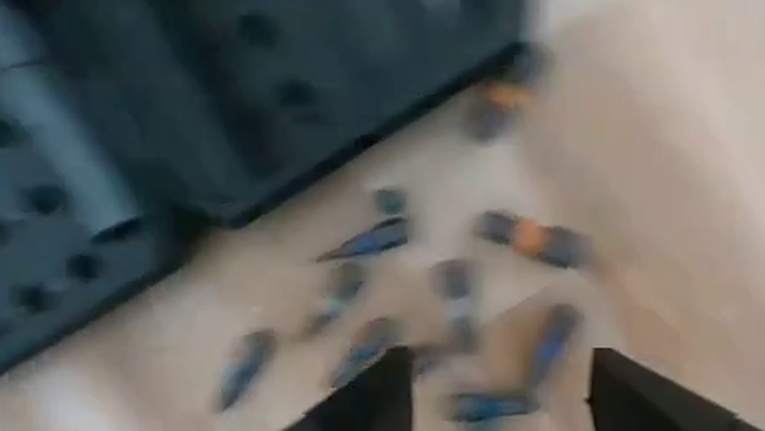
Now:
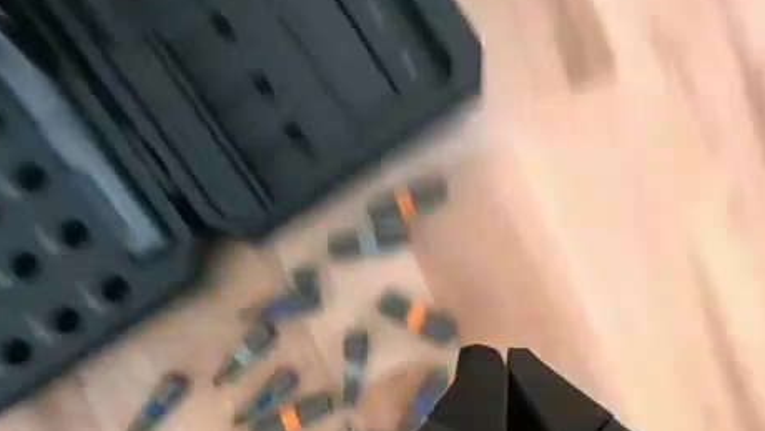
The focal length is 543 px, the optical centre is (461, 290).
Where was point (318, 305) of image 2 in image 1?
[412, 237]
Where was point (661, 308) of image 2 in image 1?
out of view
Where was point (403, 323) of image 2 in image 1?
[514, 250]
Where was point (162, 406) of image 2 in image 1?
[249, 369]
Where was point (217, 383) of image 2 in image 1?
[305, 338]
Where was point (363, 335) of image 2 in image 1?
[462, 271]
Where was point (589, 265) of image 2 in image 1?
[757, 146]
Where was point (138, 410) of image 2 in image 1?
[220, 373]
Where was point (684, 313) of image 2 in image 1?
out of view
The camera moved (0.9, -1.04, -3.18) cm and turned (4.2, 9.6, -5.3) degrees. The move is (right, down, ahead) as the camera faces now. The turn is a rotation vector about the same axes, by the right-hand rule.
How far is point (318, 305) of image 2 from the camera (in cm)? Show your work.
Match in image 1: (412, 237)
Lens distortion: small
Corrected for the turn = (412, 237) rotated by (-4.2, -9.6, 5.3) degrees = (322, 267)
Disparity in y = 267 − 305 = -38 px
Pixels from centre = 267 − 290 = -23 px
Depth = (focal length × move down − pixels from centre × move ahead) / disparity = (543 × (-1.04) − (-23) × (-3.18)) / (-38) = (-564.72 − 73.14) / (-38) = -637.86 / (-38) = 16.8 cm
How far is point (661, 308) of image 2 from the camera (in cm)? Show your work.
Match in image 1: out of view, so can't triangulate
Estimated depth ≈ 16.8 cm
